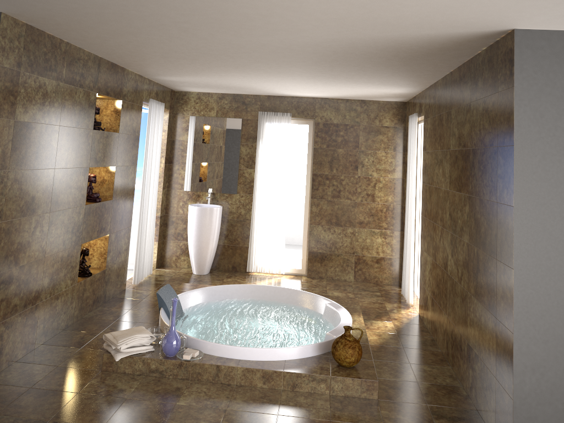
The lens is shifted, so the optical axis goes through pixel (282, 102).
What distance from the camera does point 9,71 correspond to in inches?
131

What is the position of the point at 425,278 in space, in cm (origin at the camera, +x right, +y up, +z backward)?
(150, -185, -499)

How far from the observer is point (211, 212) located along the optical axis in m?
6.35

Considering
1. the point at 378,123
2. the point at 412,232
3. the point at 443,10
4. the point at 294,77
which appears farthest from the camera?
the point at 378,123

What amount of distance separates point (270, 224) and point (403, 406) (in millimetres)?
3575

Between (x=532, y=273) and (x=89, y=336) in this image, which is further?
(x=89, y=336)

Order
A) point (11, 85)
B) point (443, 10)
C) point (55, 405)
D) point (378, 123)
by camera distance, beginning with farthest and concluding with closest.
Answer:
point (378, 123), point (11, 85), point (55, 405), point (443, 10)

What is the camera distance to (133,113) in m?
5.50

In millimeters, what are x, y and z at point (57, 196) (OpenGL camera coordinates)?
(-1892, -795, -4014)

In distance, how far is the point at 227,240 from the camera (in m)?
6.69

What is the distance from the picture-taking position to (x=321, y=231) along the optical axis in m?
6.59

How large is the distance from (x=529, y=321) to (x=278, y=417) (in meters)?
1.64

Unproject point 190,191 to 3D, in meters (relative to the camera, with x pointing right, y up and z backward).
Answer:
(-1.31, -1.29, -6.81)

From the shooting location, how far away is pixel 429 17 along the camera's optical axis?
279 cm

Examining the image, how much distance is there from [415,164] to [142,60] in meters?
3.35

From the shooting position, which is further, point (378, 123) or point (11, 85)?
point (378, 123)

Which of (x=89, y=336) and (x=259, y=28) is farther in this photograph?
(x=89, y=336)

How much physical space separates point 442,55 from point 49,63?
3.12 meters

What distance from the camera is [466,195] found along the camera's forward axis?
146 inches

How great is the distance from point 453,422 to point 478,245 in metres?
1.13

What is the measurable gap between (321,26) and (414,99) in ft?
11.0

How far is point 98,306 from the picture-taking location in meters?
4.87

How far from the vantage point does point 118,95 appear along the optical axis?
5.10m
